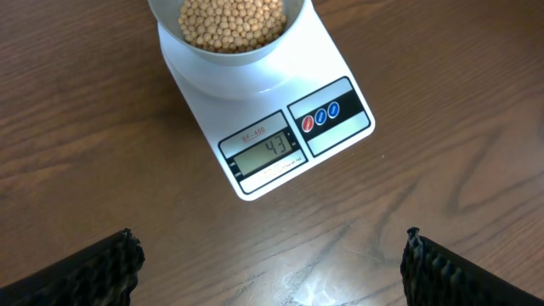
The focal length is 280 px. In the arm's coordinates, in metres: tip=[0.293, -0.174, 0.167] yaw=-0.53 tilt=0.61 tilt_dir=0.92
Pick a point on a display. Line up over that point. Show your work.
Display: at (274, 147)
Where the gripper would land: (257, 215)
Offset right in the picture: about 0.014 m
Offset up in the picture: about 0.063 m
Picture right, in the arm's axes = (cos(yaw), sin(yaw)) = (cos(-0.53), sin(-0.53)) = (0.863, -0.506)
Picture up, in the arm's axes = (-sin(yaw), cos(yaw)) = (0.506, 0.863)
Move = offset right * picture right + offset up * picture up = 0.014 * (0.863, -0.506) + 0.063 * (0.506, 0.863) = (0.044, 0.047) m
Goal = tip + move = (0.293, -0.174) + (0.044, 0.047) = (0.337, -0.127) m
Length of the move = sqrt(0.044^2 + 0.047^2) = 0.064 m
Lined up before moving (within 0.02 m)? 0.064 >= 0.02, so no
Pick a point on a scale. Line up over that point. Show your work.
Scale: at (280, 110)
Where the gripper would land: (257, 215)
Offset right in the picture: about 0.019 m
Offset up in the picture: about 0.098 m
Picture right, in the arm's axes = (cos(yaw), sin(yaw)) = (cos(-0.53), sin(-0.53)) = (0.863, -0.506)
Picture up, in the arm's axes = (-sin(yaw), cos(yaw)) = (0.506, 0.863)
Move = offset right * picture right + offset up * picture up = 0.019 * (0.863, -0.506) + 0.098 * (0.506, 0.863) = (0.066, 0.075) m
Goal = tip + move = (0.293, -0.174) + (0.066, 0.075) = (0.359, -0.099) m
Length of the move = sqrt(0.066^2 + 0.075^2) = 0.100 m
Lined up before moving (within 0.02 m)? 0.100 >= 0.02, so no
